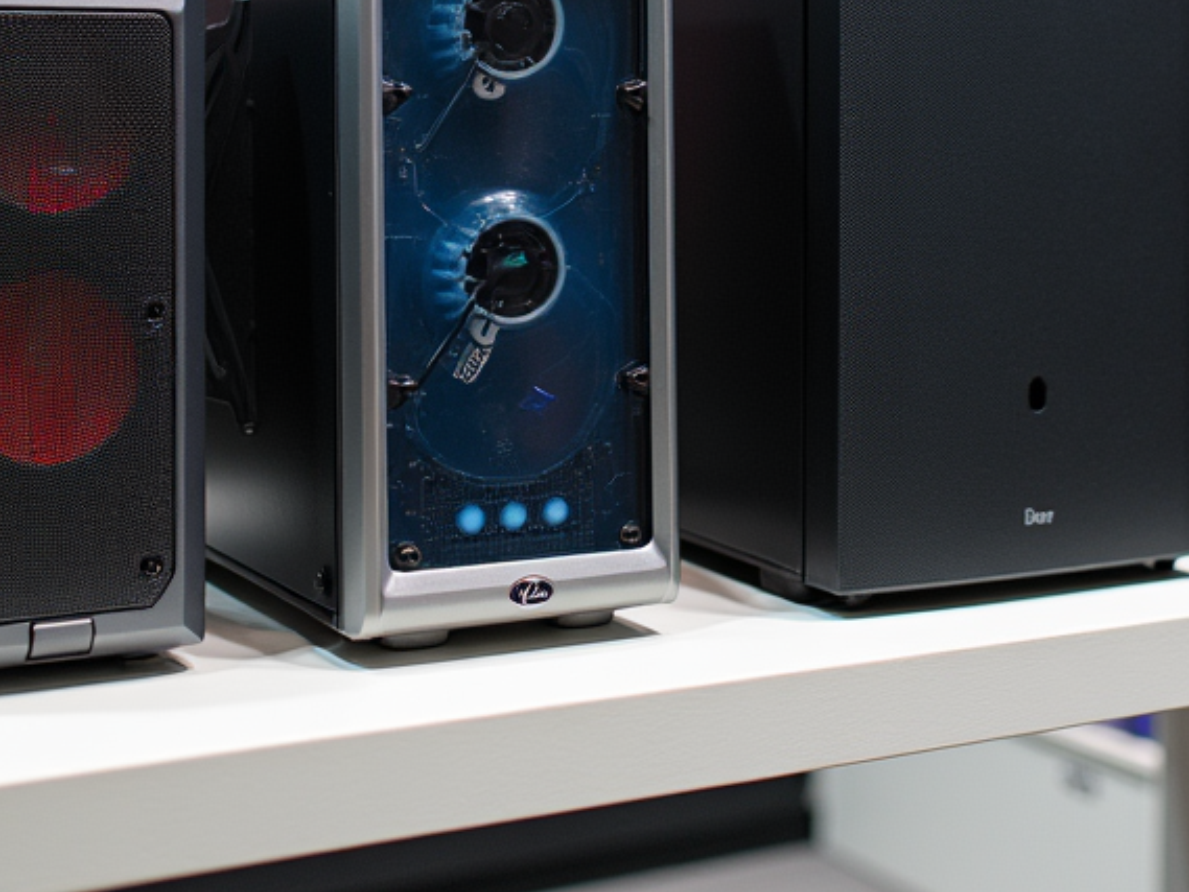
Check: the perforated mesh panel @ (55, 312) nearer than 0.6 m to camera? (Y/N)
N
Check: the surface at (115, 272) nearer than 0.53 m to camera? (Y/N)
N
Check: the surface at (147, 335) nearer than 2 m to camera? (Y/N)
Y
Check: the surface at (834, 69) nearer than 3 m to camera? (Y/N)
Y
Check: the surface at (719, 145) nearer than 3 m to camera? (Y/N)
Y
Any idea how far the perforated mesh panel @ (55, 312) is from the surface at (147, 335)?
38 mm
